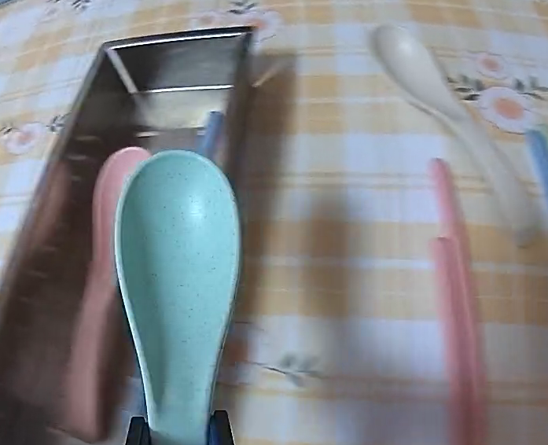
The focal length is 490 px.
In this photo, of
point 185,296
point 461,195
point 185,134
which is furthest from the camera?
point 185,134

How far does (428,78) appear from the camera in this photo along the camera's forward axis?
261mm

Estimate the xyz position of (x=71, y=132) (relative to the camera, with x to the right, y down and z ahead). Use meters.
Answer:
(-0.105, -0.051, 0.241)

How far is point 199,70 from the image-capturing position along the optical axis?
285mm

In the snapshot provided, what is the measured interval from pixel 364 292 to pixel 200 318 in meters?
0.11

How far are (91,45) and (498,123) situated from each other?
29.3 cm

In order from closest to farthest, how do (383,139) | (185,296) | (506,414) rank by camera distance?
(185,296), (506,414), (383,139)

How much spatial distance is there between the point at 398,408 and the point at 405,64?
185 mm

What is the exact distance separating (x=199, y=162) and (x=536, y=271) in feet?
0.54

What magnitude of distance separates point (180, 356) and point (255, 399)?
0.09m

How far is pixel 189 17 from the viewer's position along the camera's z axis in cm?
34.4

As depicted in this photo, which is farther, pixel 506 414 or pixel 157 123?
pixel 157 123

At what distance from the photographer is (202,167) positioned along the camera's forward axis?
0.15 meters

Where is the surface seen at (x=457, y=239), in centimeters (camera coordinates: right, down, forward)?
(8.8, 0.5, 22.1)

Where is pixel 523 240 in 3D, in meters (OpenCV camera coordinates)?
(0.121, 0.003, 0.214)

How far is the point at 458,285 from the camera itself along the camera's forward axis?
21.0 cm

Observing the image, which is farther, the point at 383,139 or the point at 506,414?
the point at 383,139

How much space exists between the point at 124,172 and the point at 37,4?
30.4 cm

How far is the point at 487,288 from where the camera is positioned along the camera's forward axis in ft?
0.68

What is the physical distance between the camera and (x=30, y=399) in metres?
0.20

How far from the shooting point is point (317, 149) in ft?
0.85

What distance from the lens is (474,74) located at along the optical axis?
0.28 meters
